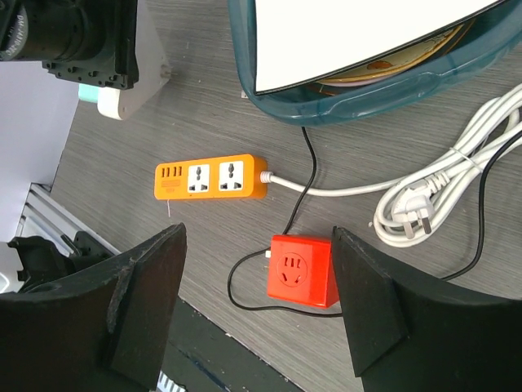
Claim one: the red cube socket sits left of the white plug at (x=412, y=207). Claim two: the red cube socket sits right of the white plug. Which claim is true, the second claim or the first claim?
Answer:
the first claim
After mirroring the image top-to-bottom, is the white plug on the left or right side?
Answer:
right
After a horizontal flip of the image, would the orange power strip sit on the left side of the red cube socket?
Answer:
no
